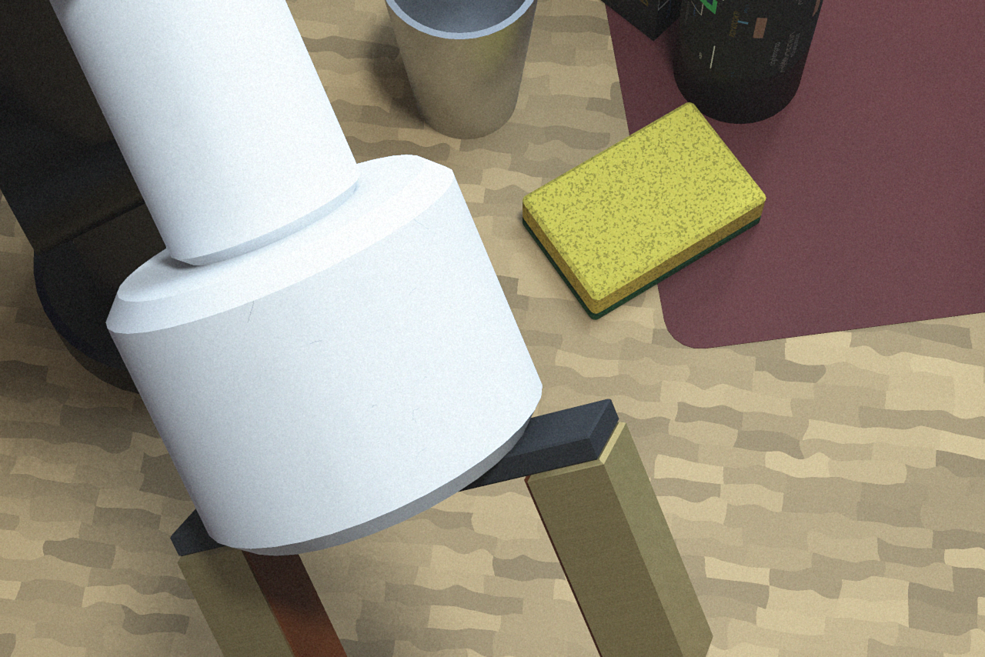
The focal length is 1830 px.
which is nearer, the sponge at pixel (x=642, y=210) or pixel (x=66, y=61) pixel (x=66, y=61)
At what distance from the camera does pixel (x=348, y=114) appear, in cm? Approximately 84.7 centimeters.
What's the depth to pixel (x=305, y=550), in cm? Looks like 38.9 centimeters.
How far does pixel (x=113, y=297) lie from the point of view of this shot, in cm? About 76.2 centimeters.
I need to know which is nearer the camera, pixel (x=307, y=447) or pixel (x=42, y=298). I'd say pixel (x=307, y=447).
How far off is pixel (x=11, y=490) from whoever took this picture, in cm? Approximately 77.7 centimeters.
